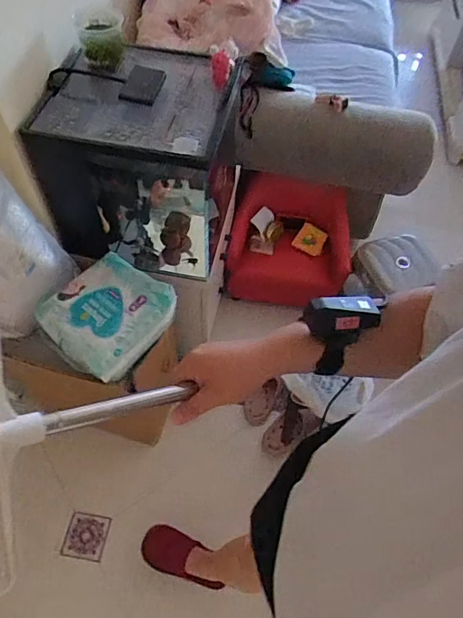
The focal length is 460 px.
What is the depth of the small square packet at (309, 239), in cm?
182.2
